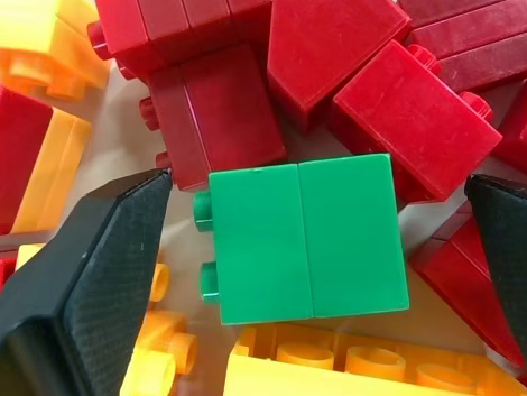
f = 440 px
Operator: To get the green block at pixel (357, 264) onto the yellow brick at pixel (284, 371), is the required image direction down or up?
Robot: Down
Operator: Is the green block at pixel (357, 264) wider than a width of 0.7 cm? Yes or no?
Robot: Yes
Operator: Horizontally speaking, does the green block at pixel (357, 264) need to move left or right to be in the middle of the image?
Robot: Left
